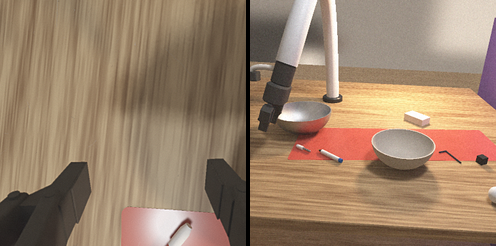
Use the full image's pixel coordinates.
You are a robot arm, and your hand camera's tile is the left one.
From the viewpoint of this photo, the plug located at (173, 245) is 17.9 centimetres away.
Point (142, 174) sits 19.8 centimetres from the camera.
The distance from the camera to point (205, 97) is 18.0 centimetres.
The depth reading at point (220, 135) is 17.6 centimetres.
